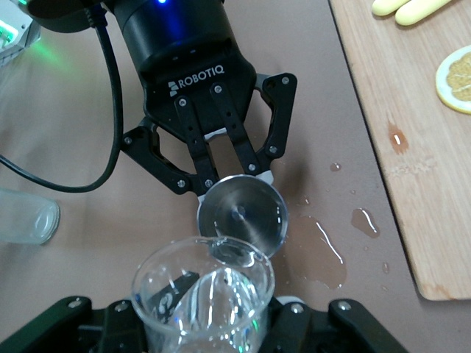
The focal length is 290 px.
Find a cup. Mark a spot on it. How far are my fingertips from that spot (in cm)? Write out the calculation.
Where the fingertips would meet: pixel (218, 281), depth: about 16.4 cm
Cup: pixel (203, 290), depth: about 12.5 cm
Ahead = object depth - fingertip depth = 12.5 - 16.4 = -3.9 cm
Right of the fingertips: about -0.4 cm
Down from the fingertips: about -1.0 cm
Total distance = sqrt(ahead^2 + right^2 + down^2) = sqrt((-3.9)^2 + (-0.4)^2 + (-1.0)^2) = 4.0 cm
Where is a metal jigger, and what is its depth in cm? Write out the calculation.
Location: (243, 207)
Edges: (204, 198), (287, 225)
Size in the image = sqrt((287 - 204)^2 + (225 - 198)^2) = 87 px
Real size: about 4.5 cm
Depth = focal length * real size / size in the image = 290 * 4.5 / 87 = 15.0 cm
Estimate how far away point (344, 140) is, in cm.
26.6
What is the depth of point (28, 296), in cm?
40.6
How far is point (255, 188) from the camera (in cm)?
15.0
